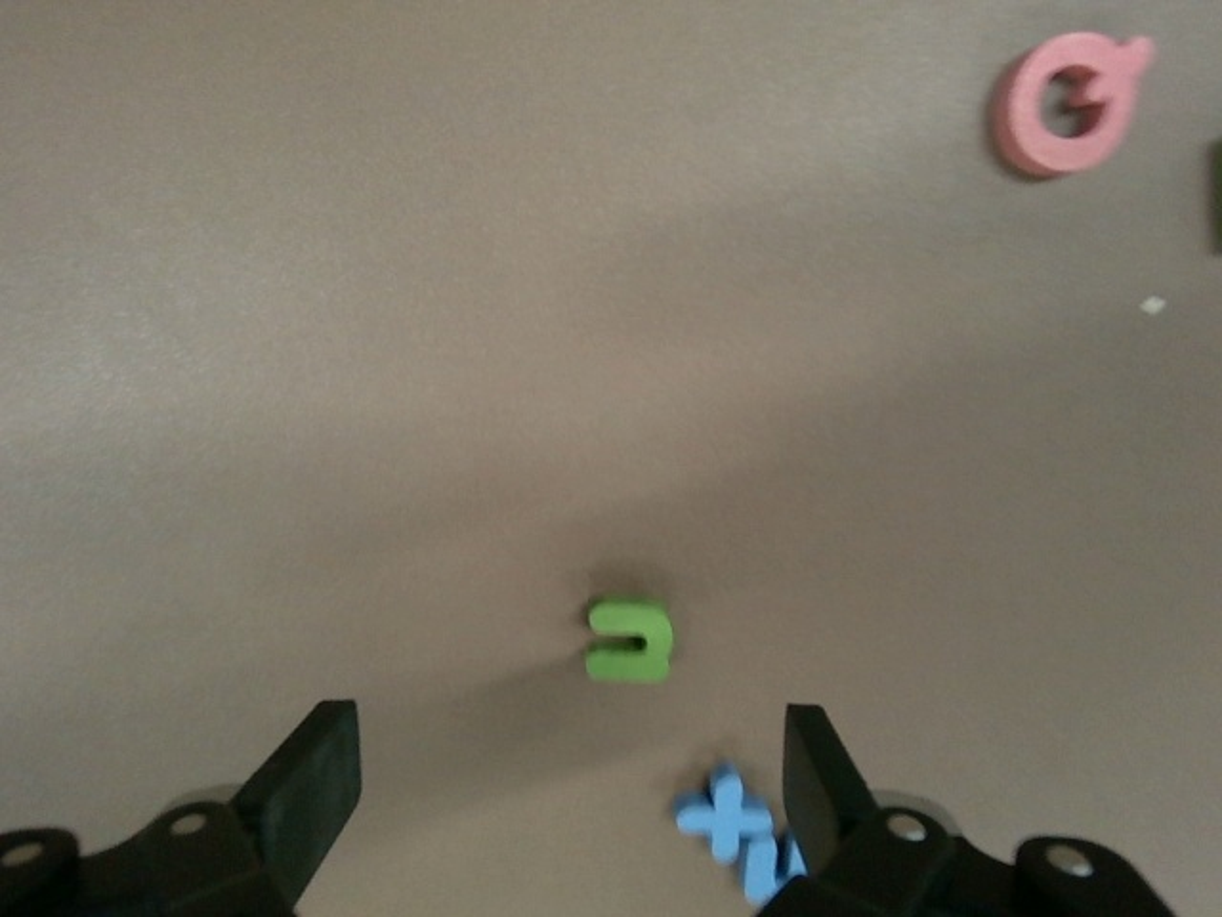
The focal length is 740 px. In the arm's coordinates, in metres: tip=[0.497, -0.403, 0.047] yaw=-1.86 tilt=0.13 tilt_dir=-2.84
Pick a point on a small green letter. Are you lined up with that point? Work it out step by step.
Small green letter: pixel (632, 644)
Spot straight below the gripper: (568, 641)
Offset right in the image ≈ 0.019 m
Offset up in the image ≈ -0.001 m
Image right, in the arm's axes = (cos(yaw), sin(yaw)) = (cos(-1.86), sin(-1.86)) = (-0.285, -0.958)
Image up, in the arm's axes = (-sin(yaw), cos(yaw)) = (0.958, -0.285)
Move = offset right * image right + offset up * image up = 0.019 * (-0.285, -0.958) + (-0.001) * (0.958, -0.285) = (-0.006, -0.018) m
New position = tip + move = (0.497, -0.403) + (-0.006, -0.018) = (0.491, -0.421) m
Distance to move = sqrt((-0.006)^2 + (-0.018)^2) = 0.019 m
Lined up (within 0.02 m)? 0.019 < 0.02, so yes
